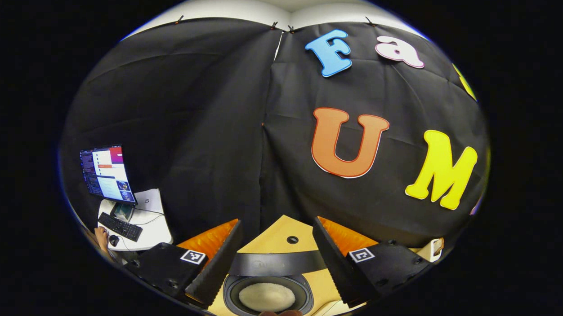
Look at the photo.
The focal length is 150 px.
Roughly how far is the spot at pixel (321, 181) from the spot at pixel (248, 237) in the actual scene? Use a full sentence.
The estimated distance from the spot at pixel (248, 237) to the spot at pixel (321, 181) is 74.0 cm.

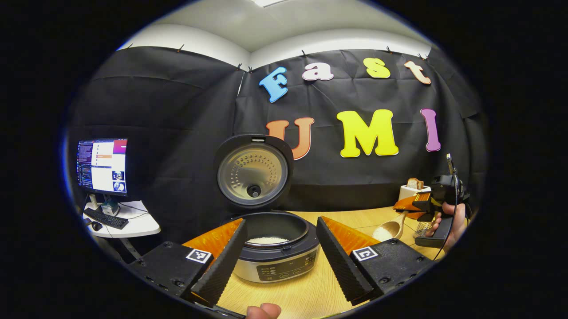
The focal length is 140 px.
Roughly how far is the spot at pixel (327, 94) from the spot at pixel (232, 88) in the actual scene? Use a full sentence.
The estimated distance from the spot at pixel (232, 88) to the spot at pixel (327, 94) is 74.1 cm.

